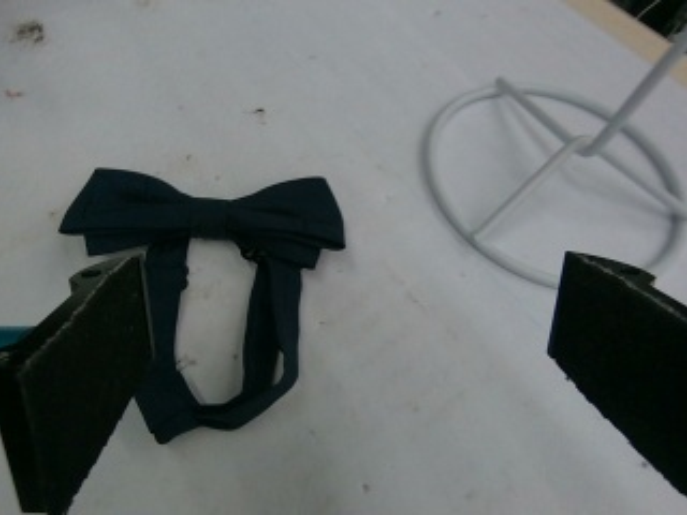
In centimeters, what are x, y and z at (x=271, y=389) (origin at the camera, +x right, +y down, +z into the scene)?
(-2.8, 5.1, 17.7)

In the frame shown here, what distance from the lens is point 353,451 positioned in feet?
0.578

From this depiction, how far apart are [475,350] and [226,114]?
0.582 feet

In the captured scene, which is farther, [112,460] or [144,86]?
[144,86]

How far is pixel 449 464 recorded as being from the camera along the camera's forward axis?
0.179m

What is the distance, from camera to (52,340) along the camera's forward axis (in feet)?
0.202

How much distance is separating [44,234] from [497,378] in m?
0.210

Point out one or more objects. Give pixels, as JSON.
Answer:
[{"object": "bow tie", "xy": [205, 219]}]

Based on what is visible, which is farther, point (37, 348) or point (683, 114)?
point (683, 114)

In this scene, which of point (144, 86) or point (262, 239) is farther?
point (144, 86)

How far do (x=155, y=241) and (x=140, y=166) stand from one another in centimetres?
5.4

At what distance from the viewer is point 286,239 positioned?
0.662 feet

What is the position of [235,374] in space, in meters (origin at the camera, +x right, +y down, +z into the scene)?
(-0.044, 0.047, 0.184)

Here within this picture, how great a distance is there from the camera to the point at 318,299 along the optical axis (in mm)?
206

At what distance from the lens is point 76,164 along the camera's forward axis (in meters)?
0.225

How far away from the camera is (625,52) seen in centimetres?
32.8

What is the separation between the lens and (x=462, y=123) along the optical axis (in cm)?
27.3

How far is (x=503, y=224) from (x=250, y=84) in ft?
0.529
